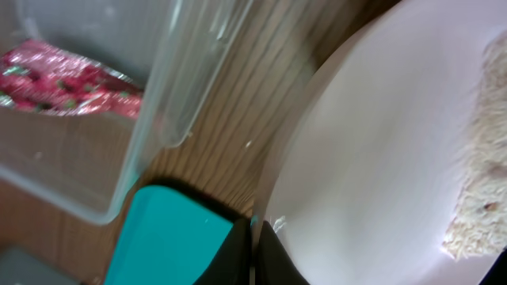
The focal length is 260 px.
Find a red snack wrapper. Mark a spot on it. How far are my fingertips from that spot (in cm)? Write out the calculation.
Where the fingertips would meet: at (250, 235), depth ≈ 9.5 cm
Red snack wrapper: at (57, 83), depth ≈ 20.9 cm
Ahead = object depth - fingertip depth = 20.9 - 9.5 = 11.4 cm
Right of the fingertips ≈ -15.9 cm
Down from the fingertips ≈ -8.2 cm
Distance = √(ahead² + right² + down²) = √(11.4² + (-15.9)² + (-8.2)²) = 21.2 cm
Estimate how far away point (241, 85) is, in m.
0.208
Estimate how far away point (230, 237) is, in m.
0.079
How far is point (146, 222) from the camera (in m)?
0.353
